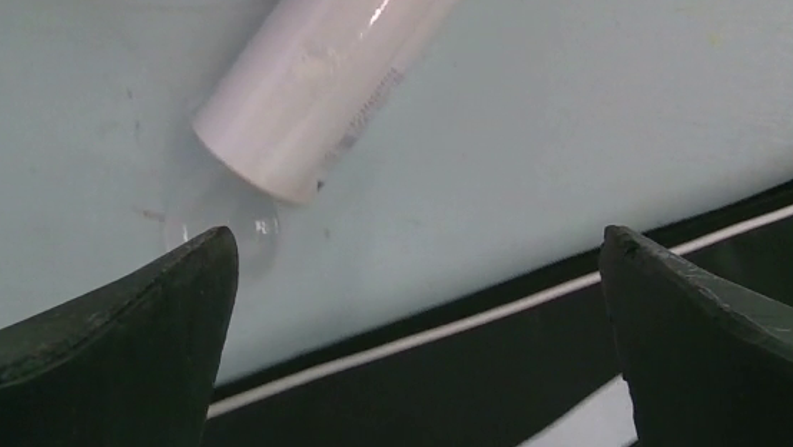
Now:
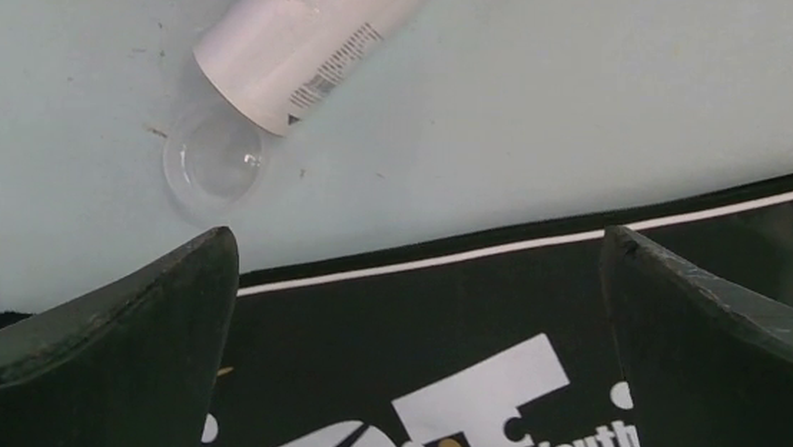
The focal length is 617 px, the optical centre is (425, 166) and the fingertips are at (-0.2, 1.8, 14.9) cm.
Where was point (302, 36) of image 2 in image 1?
[319, 94]
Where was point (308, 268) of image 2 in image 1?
[359, 341]
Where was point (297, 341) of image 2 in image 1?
[363, 422]
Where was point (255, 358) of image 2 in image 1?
out of view
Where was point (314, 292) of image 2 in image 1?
[375, 367]
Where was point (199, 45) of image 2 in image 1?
[199, 119]
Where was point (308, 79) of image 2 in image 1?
[336, 140]
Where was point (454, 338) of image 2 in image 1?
[540, 389]
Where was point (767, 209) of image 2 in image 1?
out of view
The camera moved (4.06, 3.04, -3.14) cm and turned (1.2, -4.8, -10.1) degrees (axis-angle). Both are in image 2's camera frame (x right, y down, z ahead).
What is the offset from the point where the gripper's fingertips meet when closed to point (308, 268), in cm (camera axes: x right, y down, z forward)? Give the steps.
Same point in image 1: (359, 341)
Lens distortion: small
Without the rotation = (359, 341) rotated by (-1.2, 4.8, 10.1) degrees = (380, 344)
Shift in y = 344 - 268 = 76 px
Pixels from centre = 344 - 166 = 178 px
Depth = (focal length * move down - pixels from centre * move ahead) / shift = (617 * 3.04 - 178 * (-3.14)) / 76 = (1875.68 - (-558.92)) / 76 = 2434.6 / 76 = 32.0 cm
Right of the camera = (x - centre x) * depth / focal length = (308 - 425) * 32.0 / 617 = -6.1 cm
Down from the camera = (y - centre y) * depth / focal length = (268 - 166) * 32.0 / 617 = 5.3 cm
Offset = (right, down, depth) - fingertips = (-6.1, 5.3, 32.0) - (-0.2, 1.8, 14.9) = (-5.9, 3.5, 17.1) cm
Would the fingertips close on that exact spot? no
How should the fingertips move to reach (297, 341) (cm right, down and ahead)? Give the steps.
Same point in image 1: (363, 422)
Lens distortion: small
Without the rotation = (363, 422) rotated by (-1.2, 4.8, 10.1) degrees = (369, 425)
Shift in y = 425 - 341 = 84 px
Pixels from centre = 425 - 166 = 259 px
Depth = (focal length * move down - pixels from centre * move ahead) / shift = (617 * 3.04 - 259 * (-3.14)) / 84 = (1875.68 - (-813.26)) / 84 = 2688.94 / 84 = 32.0 cm
Right of the camera = (x - centre x) * depth / focal length = (297 - 425) * 32.0 / 617 = -6.6 cm
Down from the camera = (y - centre y) * depth / focal length = (341 - 166) * 32.0 / 617 = 9.1 cm
Offset = (right, down, depth) - fingertips = (-6.6, 9.1, 32.0) - (-0.2, 1.8, 14.9) = (-6.4, 7.3, 17.1) cm
Would the fingertips close on that exact spot? no
